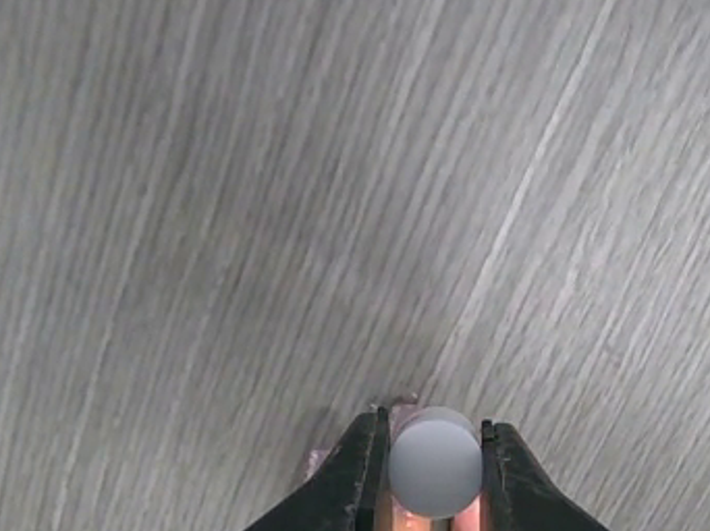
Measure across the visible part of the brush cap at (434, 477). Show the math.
Physical size ≈ 1.8 cm
Edge pixels: (434, 407), (434, 519)
Apparent size = 519 − 407 = 112 px
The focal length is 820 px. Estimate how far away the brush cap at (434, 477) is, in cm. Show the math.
Distance = focal length × physical size / apparent size = 820 × 1.8 / 112 = 13.2 cm
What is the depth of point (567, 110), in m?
0.164
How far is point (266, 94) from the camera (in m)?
0.157
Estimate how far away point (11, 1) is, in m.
0.146
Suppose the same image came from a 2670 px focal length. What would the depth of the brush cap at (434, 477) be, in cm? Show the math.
Distance = focal length × physical size / apparent size = 2670 × 1.8 / 112 = 42.9 cm
